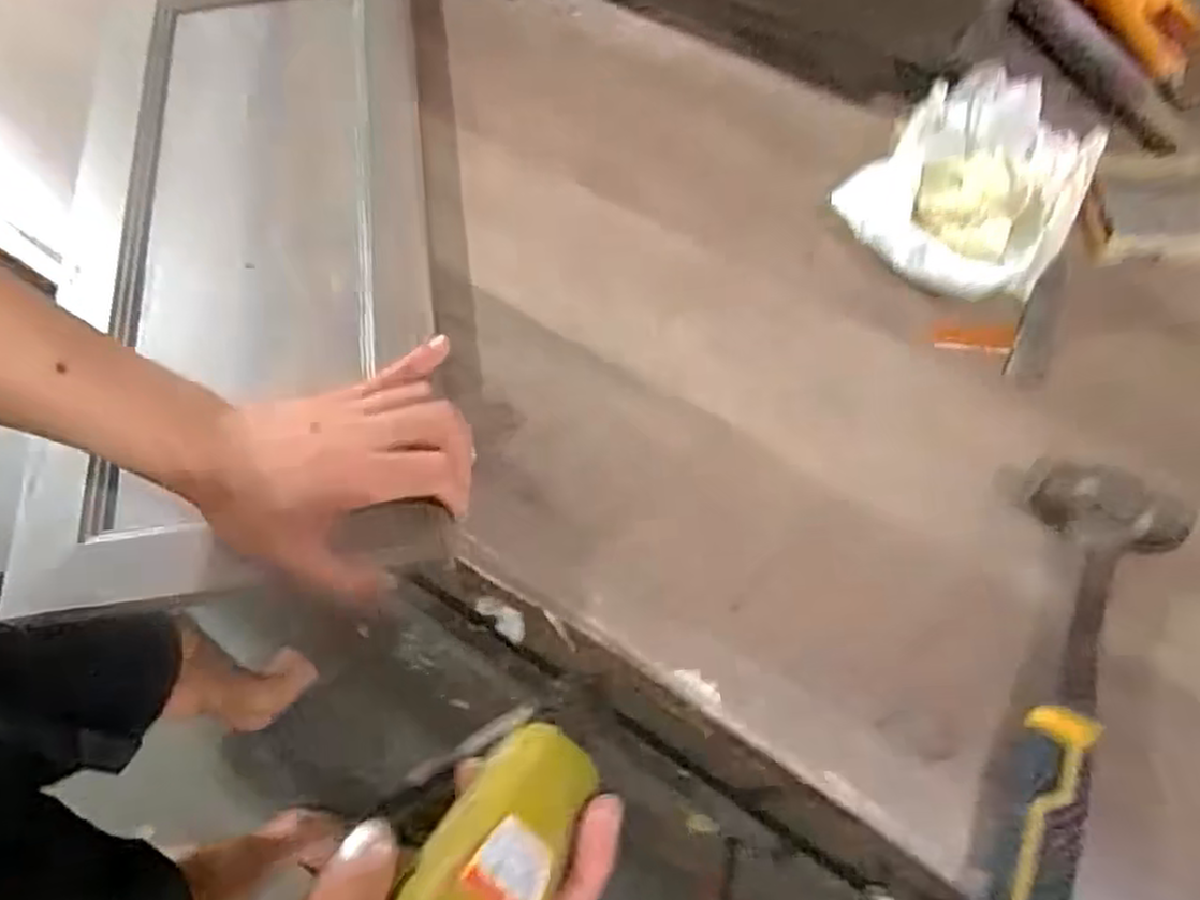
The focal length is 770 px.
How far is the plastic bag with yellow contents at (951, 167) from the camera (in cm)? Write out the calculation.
Edges: (1039, 81), (890, 269)
Physical span ≈ 14.9 cm
Apparent span = sqrt((1039 - 890)^2 + (269 - 81)^2) = 240 px
Depth = focal length * physical span / apparent span = 770 * 14.9 / 240 = 47.8 cm
